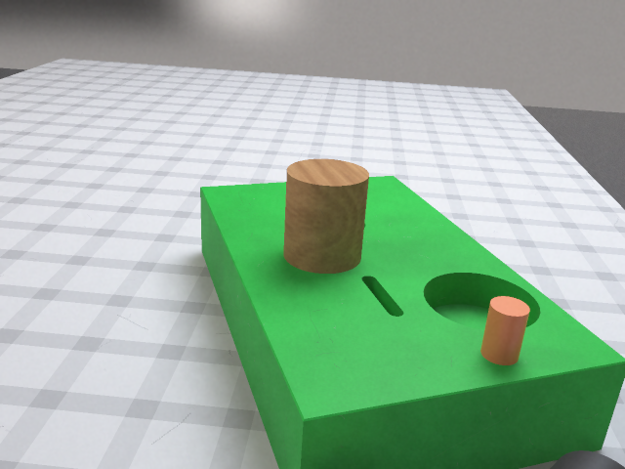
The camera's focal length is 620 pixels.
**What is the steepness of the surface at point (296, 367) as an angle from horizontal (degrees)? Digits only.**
0

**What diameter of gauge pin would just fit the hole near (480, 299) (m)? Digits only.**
0.048

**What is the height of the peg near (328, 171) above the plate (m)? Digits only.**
0.041

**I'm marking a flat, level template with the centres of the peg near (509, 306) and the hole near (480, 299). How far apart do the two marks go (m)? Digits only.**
0.039

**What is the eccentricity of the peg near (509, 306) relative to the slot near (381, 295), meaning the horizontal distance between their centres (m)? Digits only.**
0.055

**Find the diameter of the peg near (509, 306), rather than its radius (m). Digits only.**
0.013

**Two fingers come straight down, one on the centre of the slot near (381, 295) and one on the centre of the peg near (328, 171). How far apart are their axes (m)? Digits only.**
0.042

